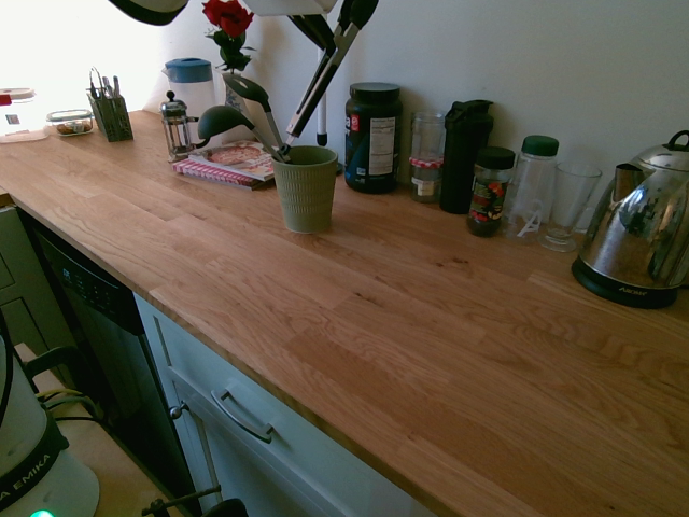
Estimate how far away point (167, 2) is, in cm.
49.7
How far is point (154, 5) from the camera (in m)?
0.497
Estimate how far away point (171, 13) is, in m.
0.519
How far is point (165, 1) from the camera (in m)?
0.495
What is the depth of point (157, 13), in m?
0.509
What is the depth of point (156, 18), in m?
0.516
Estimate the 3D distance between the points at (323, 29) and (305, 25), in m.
0.030
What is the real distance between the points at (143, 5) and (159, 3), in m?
0.019
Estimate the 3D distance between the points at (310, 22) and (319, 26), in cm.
2.0
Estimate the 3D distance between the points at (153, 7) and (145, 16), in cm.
1.8
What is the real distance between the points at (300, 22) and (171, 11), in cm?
20.7
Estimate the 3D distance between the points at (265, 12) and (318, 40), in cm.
9.3
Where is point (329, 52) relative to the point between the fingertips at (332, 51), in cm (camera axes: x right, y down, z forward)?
-0.3, 0.8, -1.2
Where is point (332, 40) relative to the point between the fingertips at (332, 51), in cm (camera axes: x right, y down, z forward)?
0.1, -0.8, -1.9
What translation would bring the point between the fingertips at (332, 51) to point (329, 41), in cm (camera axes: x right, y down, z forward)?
-0.3, -0.5, -2.2
